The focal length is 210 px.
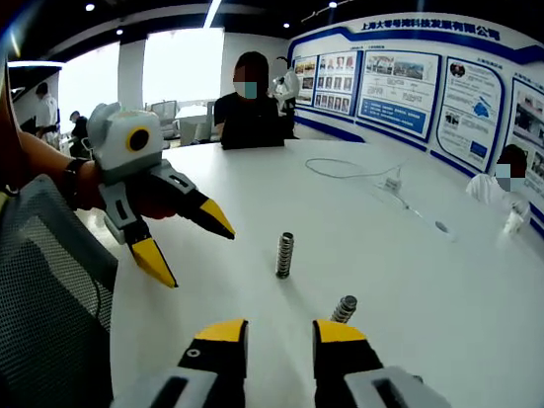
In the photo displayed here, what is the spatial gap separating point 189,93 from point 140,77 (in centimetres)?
120.8

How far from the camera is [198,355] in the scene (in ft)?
0.209

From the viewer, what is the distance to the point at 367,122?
248.1 centimetres

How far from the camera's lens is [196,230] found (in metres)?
0.293

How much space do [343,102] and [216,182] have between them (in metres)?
3.099

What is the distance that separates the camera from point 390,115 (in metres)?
2.087

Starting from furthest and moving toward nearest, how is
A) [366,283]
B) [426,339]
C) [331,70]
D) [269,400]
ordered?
[331,70], [366,283], [426,339], [269,400]

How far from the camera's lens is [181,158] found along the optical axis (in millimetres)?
597

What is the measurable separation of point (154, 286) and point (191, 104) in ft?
15.115

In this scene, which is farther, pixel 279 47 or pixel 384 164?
pixel 279 47

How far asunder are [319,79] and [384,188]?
358.6cm

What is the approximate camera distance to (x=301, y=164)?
1.928 ft

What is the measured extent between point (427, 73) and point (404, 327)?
8.236 feet

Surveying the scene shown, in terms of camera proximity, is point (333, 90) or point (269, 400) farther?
point (333, 90)

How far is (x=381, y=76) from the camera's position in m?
2.029

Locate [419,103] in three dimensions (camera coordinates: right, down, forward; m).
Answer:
(1.575, -1.156, 1.657)

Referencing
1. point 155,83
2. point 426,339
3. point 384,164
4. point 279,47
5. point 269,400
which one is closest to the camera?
point 269,400

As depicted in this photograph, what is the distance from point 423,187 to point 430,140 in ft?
5.661

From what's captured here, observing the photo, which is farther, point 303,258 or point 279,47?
point 279,47

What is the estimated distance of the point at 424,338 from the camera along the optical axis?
0.145 meters

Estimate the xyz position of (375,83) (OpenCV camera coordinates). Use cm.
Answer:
(132.1, -162.2, 215.0)

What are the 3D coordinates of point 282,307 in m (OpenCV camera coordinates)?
(0.010, 0.105, 0.192)

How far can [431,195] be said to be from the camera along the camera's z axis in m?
0.510
